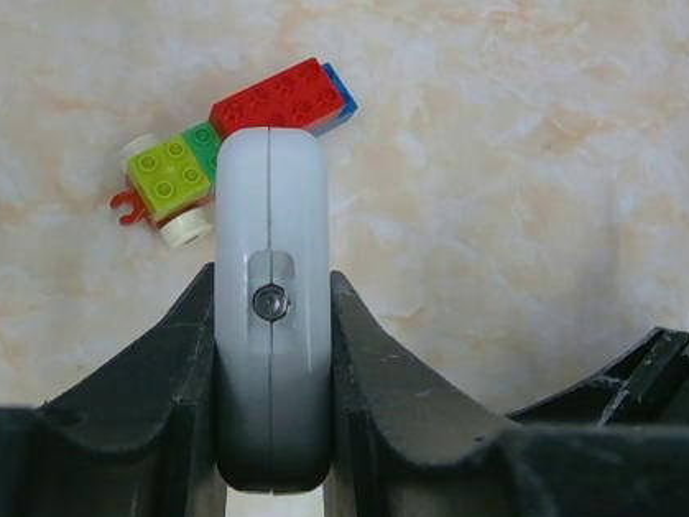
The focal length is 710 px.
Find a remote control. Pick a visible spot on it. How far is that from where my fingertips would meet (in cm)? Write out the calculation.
Where the fingertips would meet: pixel (272, 288), depth ≈ 14.9 cm
Remote control: pixel (270, 196), depth ≈ 10.5 cm
Forward = object depth - fingertip depth = 10.5 - 14.9 = -4.4 cm
Right of the fingertips ≈ 0.0 cm
Down from the fingertips ≈ -1.9 cm
Distance = sqrt(forward^2 + right^2 + down^2) = sqrt((-4.4)^2 + 0.0^2 + (-1.9)^2) = 4.8 cm
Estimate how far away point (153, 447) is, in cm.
6.2
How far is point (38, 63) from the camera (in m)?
0.417
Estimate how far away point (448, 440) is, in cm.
6.8
